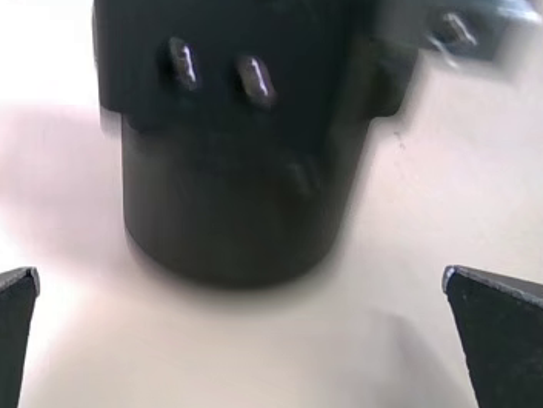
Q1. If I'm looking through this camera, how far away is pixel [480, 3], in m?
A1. Roughly 0.076 m from the viewpoint.

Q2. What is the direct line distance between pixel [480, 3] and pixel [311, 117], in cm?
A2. approx 2.4 cm

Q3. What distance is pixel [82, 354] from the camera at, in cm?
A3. Around 10.4 cm.

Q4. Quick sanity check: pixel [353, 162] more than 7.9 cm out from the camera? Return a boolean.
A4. true

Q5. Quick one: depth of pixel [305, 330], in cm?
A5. Looks like 11.6 cm.

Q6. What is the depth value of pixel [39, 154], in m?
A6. Around 0.145 m.

